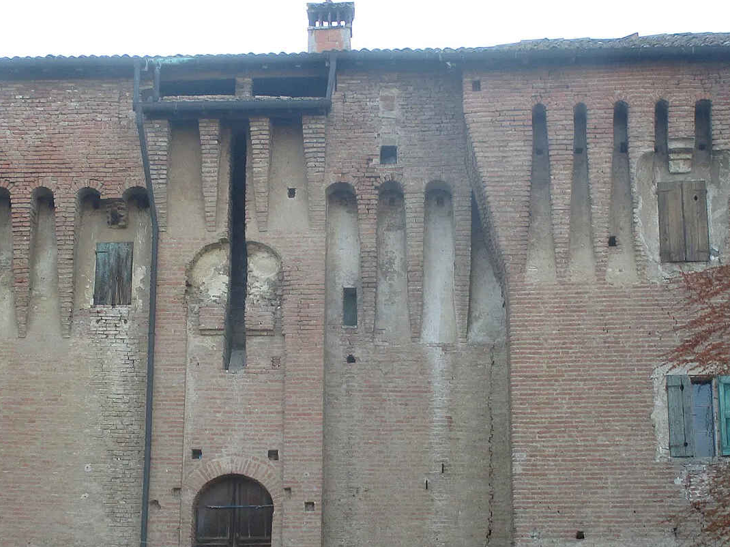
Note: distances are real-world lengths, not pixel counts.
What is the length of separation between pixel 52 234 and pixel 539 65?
740cm

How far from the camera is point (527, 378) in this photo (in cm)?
1760

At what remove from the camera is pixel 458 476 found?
18111 millimetres

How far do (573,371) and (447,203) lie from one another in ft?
10.6

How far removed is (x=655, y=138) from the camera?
60.7ft

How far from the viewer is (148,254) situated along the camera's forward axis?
1920 cm

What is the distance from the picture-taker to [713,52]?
60.0 ft

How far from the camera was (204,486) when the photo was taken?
17892 mm

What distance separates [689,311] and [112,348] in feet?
26.3

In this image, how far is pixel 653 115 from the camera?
725 inches

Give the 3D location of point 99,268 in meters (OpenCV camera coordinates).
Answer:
(-3.88, -0.08, 19.23)

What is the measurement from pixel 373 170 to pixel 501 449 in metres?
4.34

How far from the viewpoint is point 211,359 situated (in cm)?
1840

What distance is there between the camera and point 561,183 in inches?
720

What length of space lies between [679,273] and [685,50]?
2.99m

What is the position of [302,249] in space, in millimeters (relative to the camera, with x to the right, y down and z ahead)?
(-888, -331, 18804)

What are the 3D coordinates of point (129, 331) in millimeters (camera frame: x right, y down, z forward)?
(-3375, 823, 18801)

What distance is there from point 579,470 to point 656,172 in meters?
4.34
